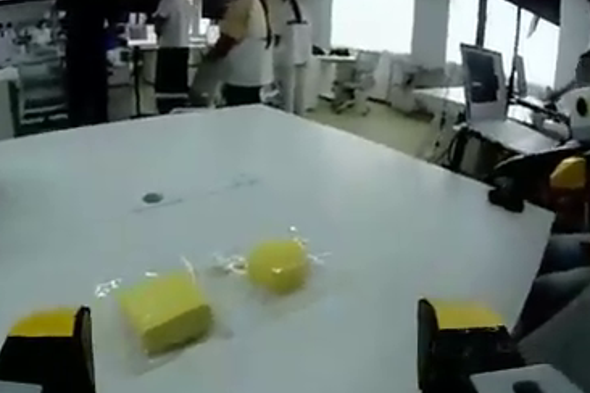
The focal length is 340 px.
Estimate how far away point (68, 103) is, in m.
2.676
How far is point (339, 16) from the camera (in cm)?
573.2
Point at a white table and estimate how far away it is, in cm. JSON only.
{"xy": [263, 377], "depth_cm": 28.5}
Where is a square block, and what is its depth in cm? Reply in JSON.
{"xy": [163, 311], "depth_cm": 31.7}
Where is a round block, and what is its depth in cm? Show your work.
Location: (281, 263)
Endpoints: (245, 266), (310, 266)
Span in the image = 310 − 245 = 65 px
True span ≈ 8.3 cm
Depth = focal length × true span ÷ span in the image = 340 × 8.3 ÷ 65 = 43.4 cm
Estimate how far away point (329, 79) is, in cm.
506.1
